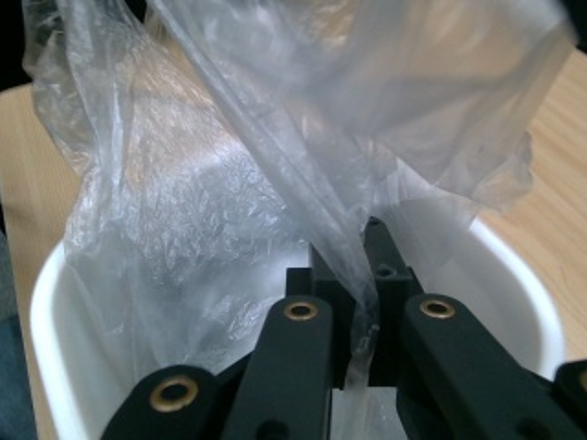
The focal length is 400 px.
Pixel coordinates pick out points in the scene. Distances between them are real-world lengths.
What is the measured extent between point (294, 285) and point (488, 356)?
0.044 metres

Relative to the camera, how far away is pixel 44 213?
1.089 ft

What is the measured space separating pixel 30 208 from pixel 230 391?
34.7cm

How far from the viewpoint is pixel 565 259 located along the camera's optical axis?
0.289 meters

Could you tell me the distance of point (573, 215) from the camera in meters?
0.312

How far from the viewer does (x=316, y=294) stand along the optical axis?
8.3 cm

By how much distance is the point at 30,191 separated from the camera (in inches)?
13.63

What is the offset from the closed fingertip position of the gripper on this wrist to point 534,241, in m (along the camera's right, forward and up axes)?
(0.173, 0.187, -0.010)

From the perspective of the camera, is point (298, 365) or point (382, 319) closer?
point (298, 365)

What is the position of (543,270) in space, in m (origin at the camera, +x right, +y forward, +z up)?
(0.185, 0.285, -0.037)

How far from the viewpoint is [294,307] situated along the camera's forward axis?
7.2 centimetres

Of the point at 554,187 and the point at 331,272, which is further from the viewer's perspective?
the point at 554,187

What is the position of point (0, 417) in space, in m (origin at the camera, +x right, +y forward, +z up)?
(-0.214, 0.300, -0.144)

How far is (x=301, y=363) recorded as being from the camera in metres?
0.058

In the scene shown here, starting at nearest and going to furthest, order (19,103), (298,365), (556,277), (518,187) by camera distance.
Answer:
(298,365) < (556,277) < (518,187) < (19,103)

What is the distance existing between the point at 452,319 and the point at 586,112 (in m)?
0.428

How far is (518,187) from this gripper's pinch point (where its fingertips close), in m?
0.275

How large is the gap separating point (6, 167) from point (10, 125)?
5.9cm

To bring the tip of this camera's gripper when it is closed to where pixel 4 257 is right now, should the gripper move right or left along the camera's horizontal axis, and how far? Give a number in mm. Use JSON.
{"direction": "left", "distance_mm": 762}

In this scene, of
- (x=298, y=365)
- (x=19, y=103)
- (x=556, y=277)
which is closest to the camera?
(x=298, y=365)

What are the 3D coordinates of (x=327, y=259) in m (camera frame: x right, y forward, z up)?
(0.008, 0.088, -0.009)

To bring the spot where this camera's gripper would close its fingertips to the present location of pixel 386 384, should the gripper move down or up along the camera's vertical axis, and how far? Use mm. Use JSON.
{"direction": "down", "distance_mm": 27}

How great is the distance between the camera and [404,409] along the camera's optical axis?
0.242 ft

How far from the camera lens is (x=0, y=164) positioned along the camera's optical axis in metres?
0.366

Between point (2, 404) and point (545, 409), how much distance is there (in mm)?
375

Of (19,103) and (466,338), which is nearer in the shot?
(466,338)

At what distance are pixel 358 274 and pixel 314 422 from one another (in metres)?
0.039
